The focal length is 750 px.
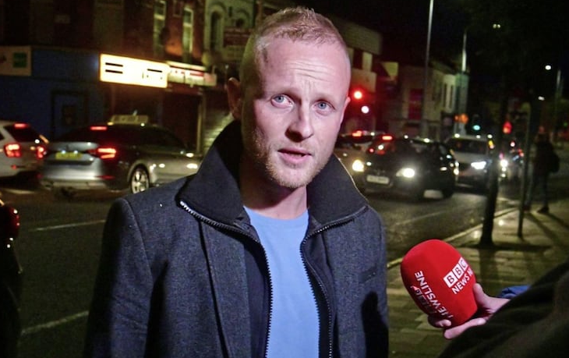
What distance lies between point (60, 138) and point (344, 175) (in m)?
14.4

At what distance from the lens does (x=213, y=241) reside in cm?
202

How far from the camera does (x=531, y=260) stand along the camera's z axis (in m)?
10.3

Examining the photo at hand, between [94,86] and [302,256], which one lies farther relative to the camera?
[94,86]

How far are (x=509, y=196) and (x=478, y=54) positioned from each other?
40.7 ft

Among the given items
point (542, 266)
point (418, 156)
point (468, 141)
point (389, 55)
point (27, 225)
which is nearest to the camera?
point (542, 266)

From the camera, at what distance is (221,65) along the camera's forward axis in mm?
31883

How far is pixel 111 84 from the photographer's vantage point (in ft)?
89.2

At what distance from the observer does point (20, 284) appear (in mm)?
4667

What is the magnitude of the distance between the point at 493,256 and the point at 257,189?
28.9 feet

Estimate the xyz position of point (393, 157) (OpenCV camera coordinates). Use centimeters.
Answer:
(285, -57, 1969)

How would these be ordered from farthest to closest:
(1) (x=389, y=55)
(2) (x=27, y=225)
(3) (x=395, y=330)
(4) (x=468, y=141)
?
(1) (x=389, y=55) → (4) (x=468, y=141) → (2) (x=27, y=225) → (3) (x=395, y=330)

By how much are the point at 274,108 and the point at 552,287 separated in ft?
4.36

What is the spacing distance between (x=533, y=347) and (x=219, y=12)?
32.4 m

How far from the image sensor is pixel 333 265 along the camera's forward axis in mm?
2191

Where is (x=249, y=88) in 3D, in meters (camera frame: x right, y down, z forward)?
(-0.10, -0.26, 2.16)

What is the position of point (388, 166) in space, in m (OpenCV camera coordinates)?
(2.69, -0.32, 19.42)

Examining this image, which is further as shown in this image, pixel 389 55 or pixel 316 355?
pixel 389 55

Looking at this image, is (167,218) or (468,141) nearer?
(167,218)

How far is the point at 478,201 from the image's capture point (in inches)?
815

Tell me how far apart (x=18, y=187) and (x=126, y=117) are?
346 centimetres

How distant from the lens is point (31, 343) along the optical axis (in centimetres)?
601

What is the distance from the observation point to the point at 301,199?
228cm
